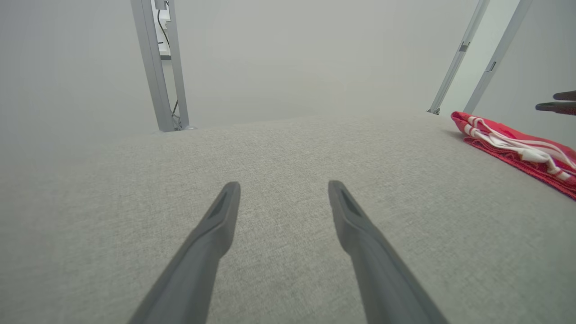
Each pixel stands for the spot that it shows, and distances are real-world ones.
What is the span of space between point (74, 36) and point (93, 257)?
43.9 cm

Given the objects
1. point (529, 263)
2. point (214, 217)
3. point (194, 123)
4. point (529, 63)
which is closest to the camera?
point (214, 217)

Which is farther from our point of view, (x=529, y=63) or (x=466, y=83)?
(x=466, y=83)

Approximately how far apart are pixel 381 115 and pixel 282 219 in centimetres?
33.2

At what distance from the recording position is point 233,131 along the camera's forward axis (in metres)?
0.291

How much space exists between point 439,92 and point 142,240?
3.511ft

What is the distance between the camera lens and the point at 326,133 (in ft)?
0.992

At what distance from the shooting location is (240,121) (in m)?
0.618

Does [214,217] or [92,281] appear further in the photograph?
[92,281]

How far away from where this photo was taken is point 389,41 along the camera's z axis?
26.36 inches

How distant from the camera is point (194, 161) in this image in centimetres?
21.4

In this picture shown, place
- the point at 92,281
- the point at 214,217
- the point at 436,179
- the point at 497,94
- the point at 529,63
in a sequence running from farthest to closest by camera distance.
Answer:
the point at 497,94 > the point at 529,63 > the point at 436,179 > the point at 92,281 > the point at 214,217

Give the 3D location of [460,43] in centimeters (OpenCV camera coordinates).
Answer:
(62.8, -40.9, 78.3)

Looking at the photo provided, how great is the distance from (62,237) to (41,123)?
0.445 meters

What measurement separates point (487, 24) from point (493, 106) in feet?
0.917

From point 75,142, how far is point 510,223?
0.693m

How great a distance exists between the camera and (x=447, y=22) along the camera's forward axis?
0.712 metres

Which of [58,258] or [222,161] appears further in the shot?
[222,161]

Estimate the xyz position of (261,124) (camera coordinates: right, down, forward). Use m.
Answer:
(-0.036, -0.044, 0.318)

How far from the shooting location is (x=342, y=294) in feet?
0.395

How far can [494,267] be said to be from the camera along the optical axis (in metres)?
0.144

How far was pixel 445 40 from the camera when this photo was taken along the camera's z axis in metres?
0.751

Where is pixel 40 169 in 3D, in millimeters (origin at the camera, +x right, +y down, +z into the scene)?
(-221, 12, 190)
